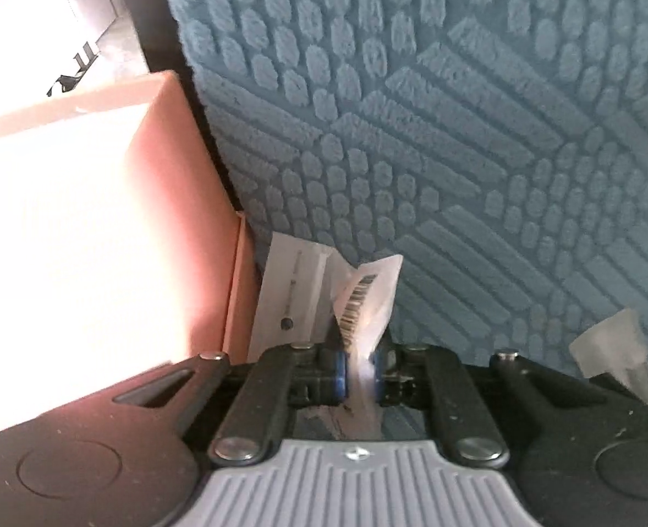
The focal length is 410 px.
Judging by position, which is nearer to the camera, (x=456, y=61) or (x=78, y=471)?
(x=78, y=471)

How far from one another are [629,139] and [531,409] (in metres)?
0.134

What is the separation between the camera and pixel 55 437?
2.29 inches

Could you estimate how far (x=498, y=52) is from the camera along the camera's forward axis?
4.66 inches

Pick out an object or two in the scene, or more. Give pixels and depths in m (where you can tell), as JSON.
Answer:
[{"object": "pink-orange box", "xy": [86, 227]}, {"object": "teal cushion", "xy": [498, 106], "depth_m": 0.135}, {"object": "barcode label", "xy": [359, 296], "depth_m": 0.125}]

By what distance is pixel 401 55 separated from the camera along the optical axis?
4.94 inches

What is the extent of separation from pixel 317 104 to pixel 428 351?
0.096 meters

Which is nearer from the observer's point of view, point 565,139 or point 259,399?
point 259,399

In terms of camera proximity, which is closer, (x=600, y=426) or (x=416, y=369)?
(x=600, y=426)

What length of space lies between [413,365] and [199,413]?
0.184ft

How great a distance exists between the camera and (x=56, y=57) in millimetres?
538

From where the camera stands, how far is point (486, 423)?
67mm

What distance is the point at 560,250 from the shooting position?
6.56 inches

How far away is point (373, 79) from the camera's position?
0.441 ft

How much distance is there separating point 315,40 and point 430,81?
43 millimetres

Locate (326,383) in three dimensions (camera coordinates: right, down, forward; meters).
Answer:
(0.000, 0.029, 0.098)

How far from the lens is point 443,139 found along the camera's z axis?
0.489 feet

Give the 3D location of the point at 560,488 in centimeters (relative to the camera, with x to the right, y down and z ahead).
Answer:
(3.4, 3.4, 4.7)
